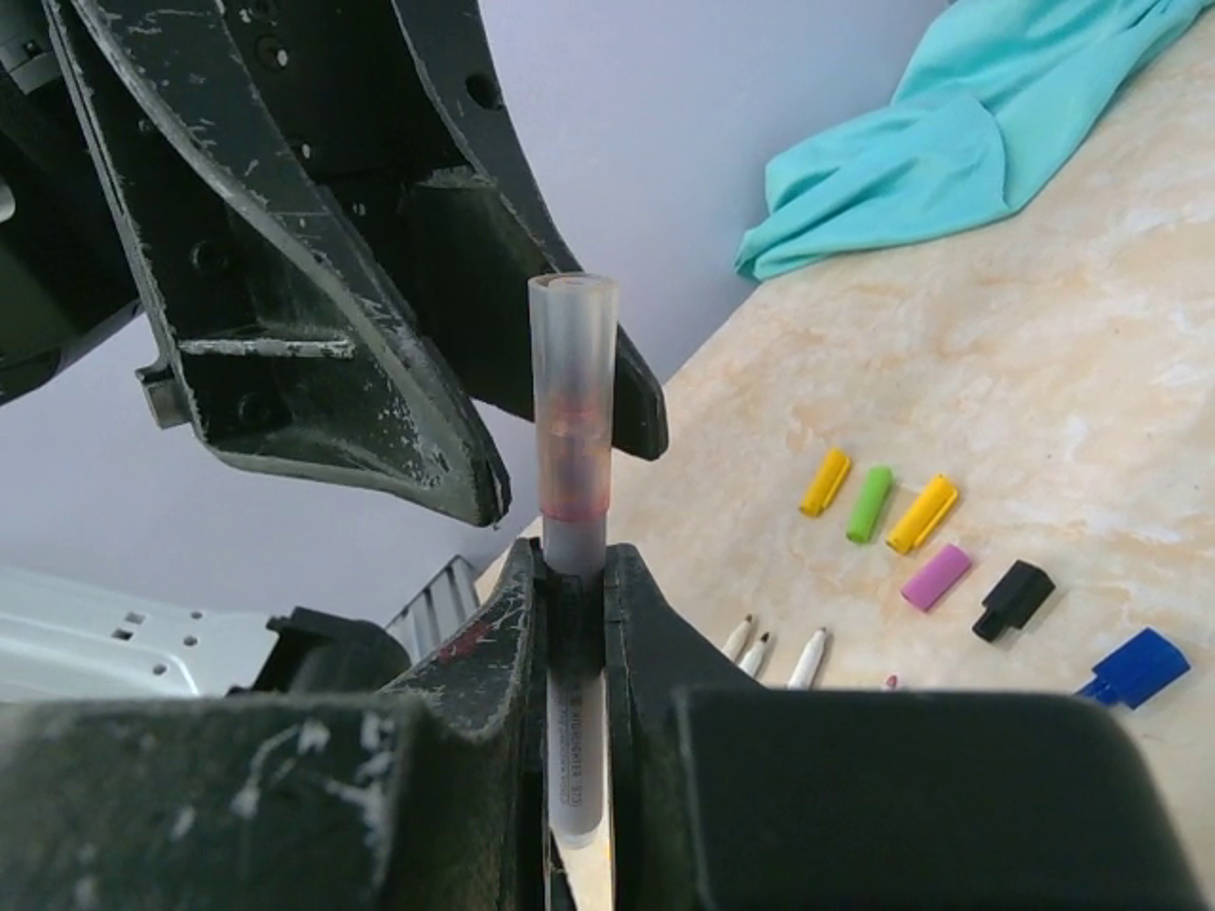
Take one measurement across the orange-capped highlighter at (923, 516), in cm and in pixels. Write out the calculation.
Actual size ≈ 4.0 cm
Endpoints: (897, 549), (950, 483)
Size in the image = √((950 - 897)² + (549 - 483)²) = 85 px
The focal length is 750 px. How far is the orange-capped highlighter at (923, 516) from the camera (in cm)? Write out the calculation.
Distance from the camera = focal length × actual size / size in the image = 750 × 4.0 / 85 = 35.3 cm
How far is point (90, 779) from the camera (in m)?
0.032
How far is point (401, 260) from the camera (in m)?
0.148
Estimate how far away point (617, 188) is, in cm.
67.2
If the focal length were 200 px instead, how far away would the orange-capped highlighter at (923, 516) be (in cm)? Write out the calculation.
Distance from the camera = focal length × actual size / size in the image = 200 × 4.0 / 85 = 9.4 cm
